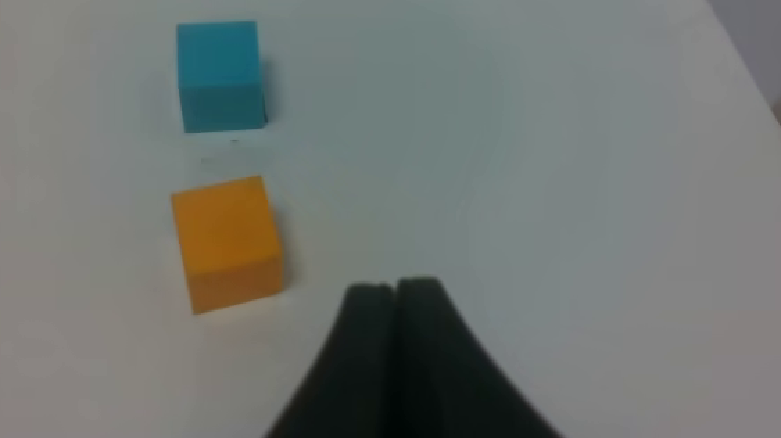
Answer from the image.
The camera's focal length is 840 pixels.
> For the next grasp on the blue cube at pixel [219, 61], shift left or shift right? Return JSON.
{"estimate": "left"}
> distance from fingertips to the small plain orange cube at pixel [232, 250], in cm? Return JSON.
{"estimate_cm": 24}
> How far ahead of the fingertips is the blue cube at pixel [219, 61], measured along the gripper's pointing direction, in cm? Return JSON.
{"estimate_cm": 30}
